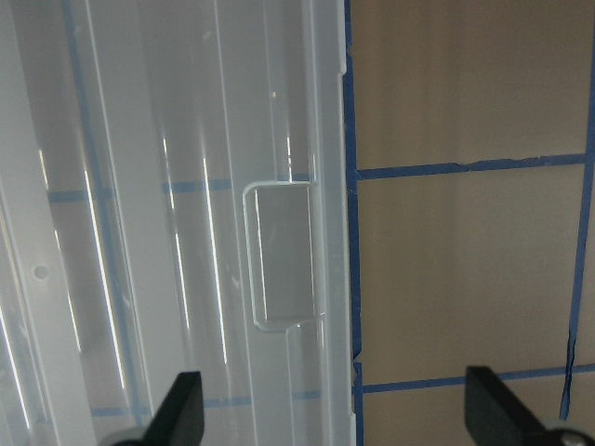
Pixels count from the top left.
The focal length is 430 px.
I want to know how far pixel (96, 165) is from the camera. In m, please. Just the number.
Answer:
0.405
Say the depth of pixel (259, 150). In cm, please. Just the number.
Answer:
41.1
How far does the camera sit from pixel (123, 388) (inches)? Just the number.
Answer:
18.2
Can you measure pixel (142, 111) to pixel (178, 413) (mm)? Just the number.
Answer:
336
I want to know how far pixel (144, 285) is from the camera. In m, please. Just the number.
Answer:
0.437
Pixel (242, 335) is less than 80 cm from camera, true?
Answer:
Yes.
